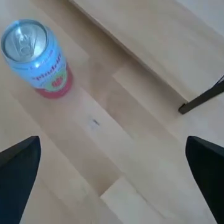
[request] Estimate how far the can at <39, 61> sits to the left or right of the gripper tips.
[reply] Left: 7.6 cm
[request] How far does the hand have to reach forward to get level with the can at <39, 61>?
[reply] About 13.1 cm
